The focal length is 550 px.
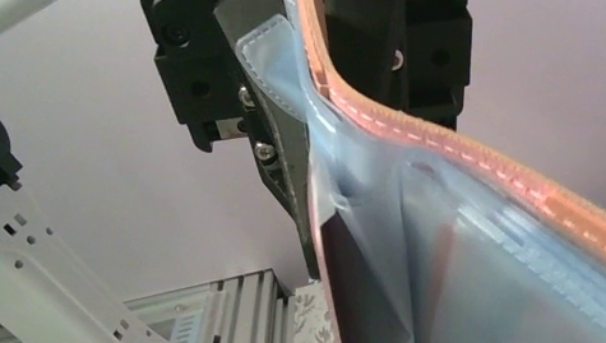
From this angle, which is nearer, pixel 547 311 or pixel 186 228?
pixel 547 311

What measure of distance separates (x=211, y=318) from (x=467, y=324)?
69.7cm

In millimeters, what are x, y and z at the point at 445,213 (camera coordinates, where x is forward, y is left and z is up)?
(77, -21, -6)

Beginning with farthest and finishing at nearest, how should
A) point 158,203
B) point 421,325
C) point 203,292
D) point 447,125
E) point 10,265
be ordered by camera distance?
point 203,292 → point 158,203 → point 10,265 → point 447,125 → point 421,325

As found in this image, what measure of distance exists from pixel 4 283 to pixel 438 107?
1.033ft

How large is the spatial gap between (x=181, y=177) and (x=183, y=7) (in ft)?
1.890

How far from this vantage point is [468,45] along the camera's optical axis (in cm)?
18.2

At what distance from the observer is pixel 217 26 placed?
16.8cm

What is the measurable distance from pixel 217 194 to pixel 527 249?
0.684 meters

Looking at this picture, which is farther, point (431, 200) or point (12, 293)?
point (12, 293)

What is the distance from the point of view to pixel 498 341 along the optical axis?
3.04 inches

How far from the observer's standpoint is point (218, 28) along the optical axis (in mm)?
168

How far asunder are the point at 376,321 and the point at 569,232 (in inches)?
1.68

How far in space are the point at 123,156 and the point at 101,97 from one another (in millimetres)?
76

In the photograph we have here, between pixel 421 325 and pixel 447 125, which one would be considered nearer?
pixel 421 325

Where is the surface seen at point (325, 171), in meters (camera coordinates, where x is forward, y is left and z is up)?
(0.093, -0.004, 0.000)

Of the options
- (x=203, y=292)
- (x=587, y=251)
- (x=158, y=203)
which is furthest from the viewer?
(x=203, y=292)

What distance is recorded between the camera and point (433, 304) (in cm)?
8.8

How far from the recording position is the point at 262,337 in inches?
26.96

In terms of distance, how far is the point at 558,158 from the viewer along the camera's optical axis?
2.260 feet

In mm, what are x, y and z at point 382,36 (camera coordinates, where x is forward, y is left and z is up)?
(146, -21, 36)

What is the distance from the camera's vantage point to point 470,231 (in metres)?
0.074

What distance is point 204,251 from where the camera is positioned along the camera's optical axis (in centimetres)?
78.4
